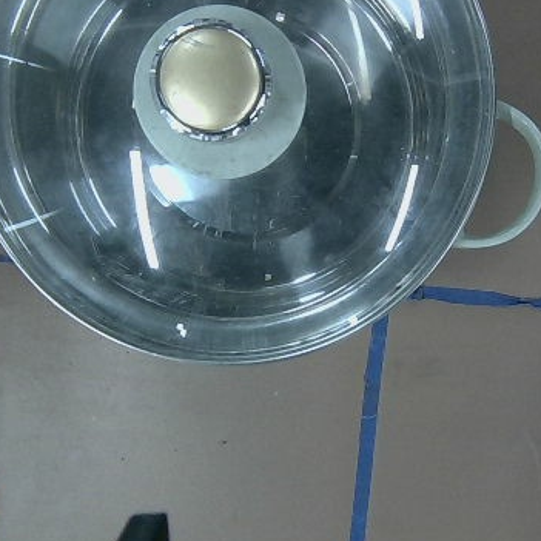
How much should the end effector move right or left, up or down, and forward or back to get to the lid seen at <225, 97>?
left by 2.0 inches, then up by 4.2 inches, then forward by 4.5 inches
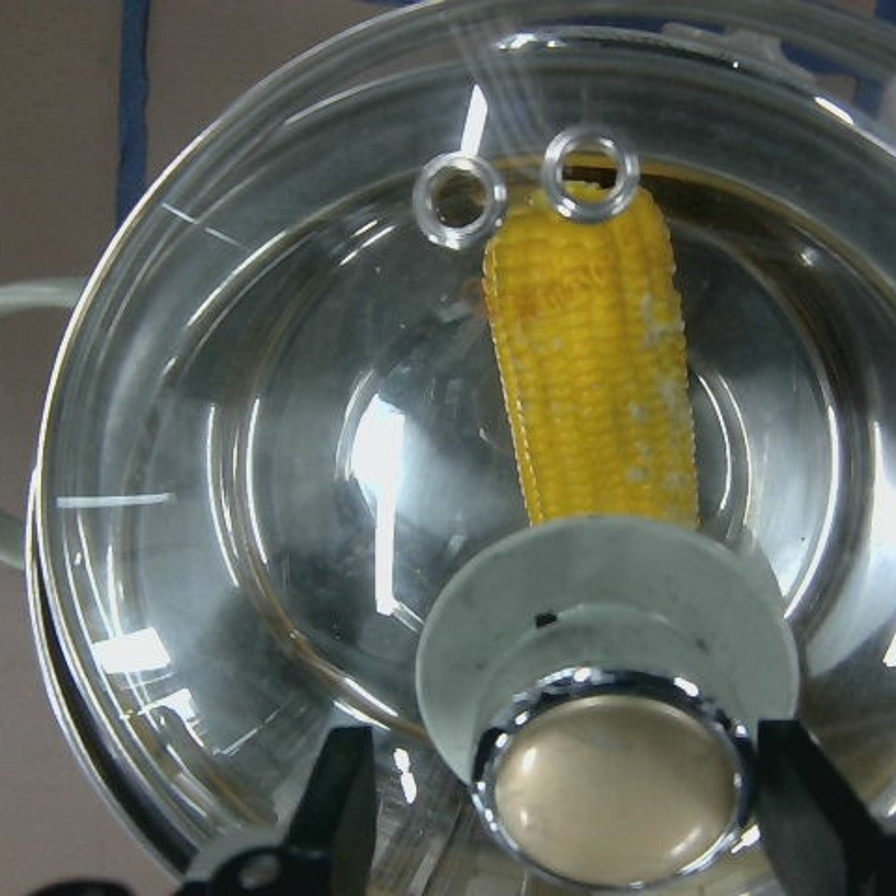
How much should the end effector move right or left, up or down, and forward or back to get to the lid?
left by 3.0 inches, then up by 1.8 inches, then forward by 4.3 inches
